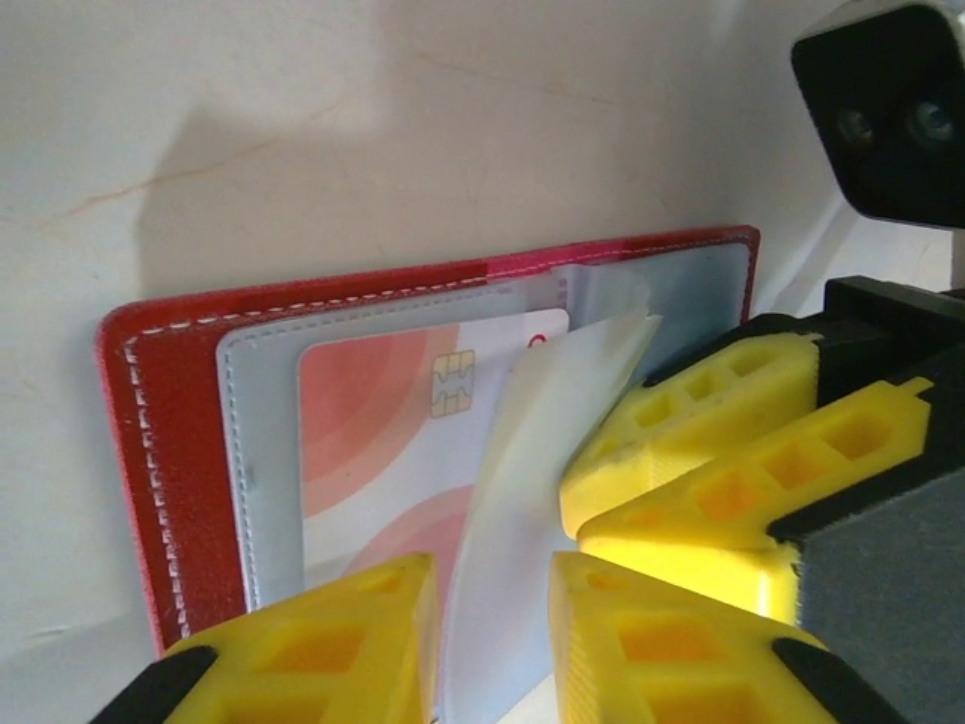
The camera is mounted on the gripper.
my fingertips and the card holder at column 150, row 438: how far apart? About 0.054 m straight-line.
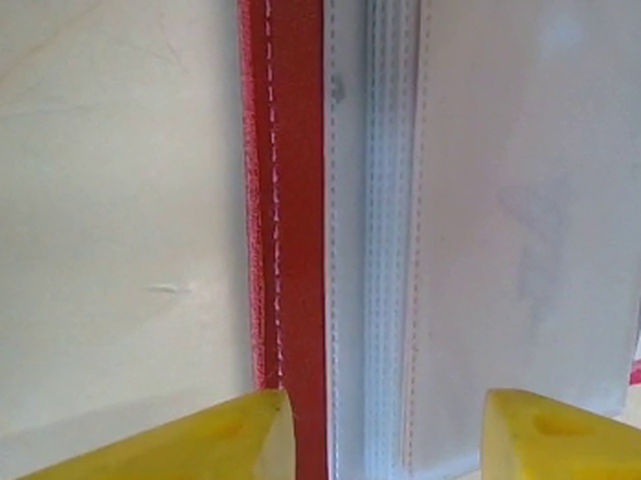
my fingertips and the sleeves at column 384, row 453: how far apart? About 0.031 m straight-line.
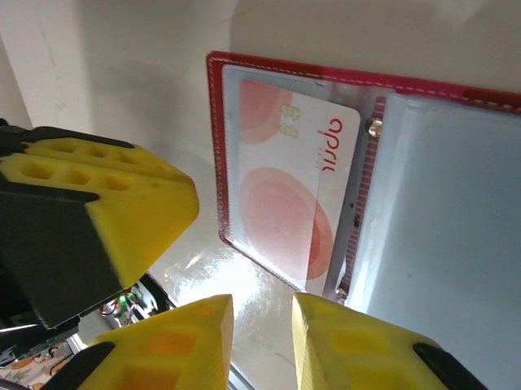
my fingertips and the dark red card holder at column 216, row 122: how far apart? About 0.093 m straight-line.
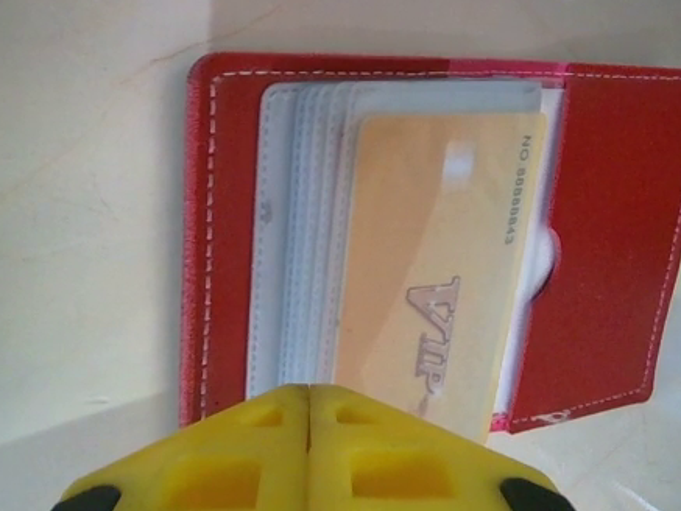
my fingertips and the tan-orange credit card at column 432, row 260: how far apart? About 0.040 m straight-line.
